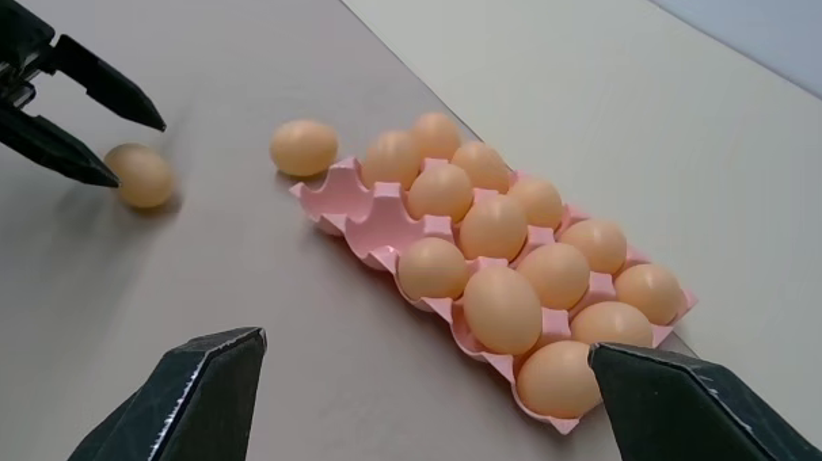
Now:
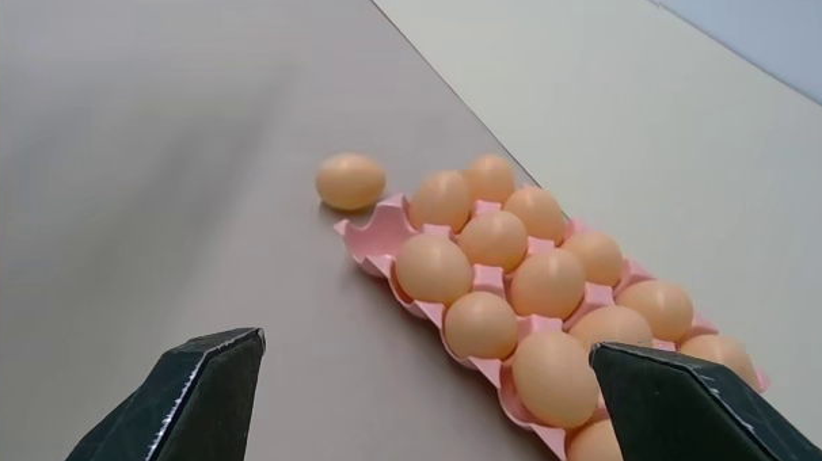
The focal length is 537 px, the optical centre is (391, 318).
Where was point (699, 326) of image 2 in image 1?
[634, 258]
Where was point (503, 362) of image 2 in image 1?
[455, 301]
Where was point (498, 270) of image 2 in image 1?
[446, 219]
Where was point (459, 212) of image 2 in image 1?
[408, 169]
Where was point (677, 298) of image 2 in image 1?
[612, 234]
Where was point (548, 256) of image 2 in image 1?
[493, 204]
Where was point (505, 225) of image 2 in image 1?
[451, 178]
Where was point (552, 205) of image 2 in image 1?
[495, 157]
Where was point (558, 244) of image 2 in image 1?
[502, 193]
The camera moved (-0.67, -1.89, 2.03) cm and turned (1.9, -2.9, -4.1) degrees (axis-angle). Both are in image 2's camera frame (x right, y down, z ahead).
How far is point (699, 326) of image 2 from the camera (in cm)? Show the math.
In image 1: (634, 258)
Lens distortion: small
Corrected for the turn = (634, 258) rotated by (-1.9, 2.9, 4.1) degrees = (670, 294)
Disparity in y = 294 - 326 = -32 px
Pixels from centre = 294 - 318 = -24 px
Depth = (focal length × move down - pixels from centre × move ahead) / disparity = (537 × (-1.89) - (-24) × 2.03) / (-32) = (-1014.93 - (-48.72)) / (-32) = -966.21 / (-32) = 30.2 cm
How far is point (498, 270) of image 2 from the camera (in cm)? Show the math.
In image 1: (446, 219)
Lens distortion: small
Corrected for the turn = (446, 219) rotated by (-1.9, 2.9, 4.1) degrees = (480, 242)
Disparity in y = 242 - 270 = -28 px
Pixels from centre = 242 - 318 = -76 px
Depth = (focal length × move down - pixels from centre × move ahead) / disparity = (537 × (-1.89) - (-76) × 2.03) / (-28) = (-1014.93 - (-154.28)) / (-28) = -860.65 / (-28) = 30.7 cm
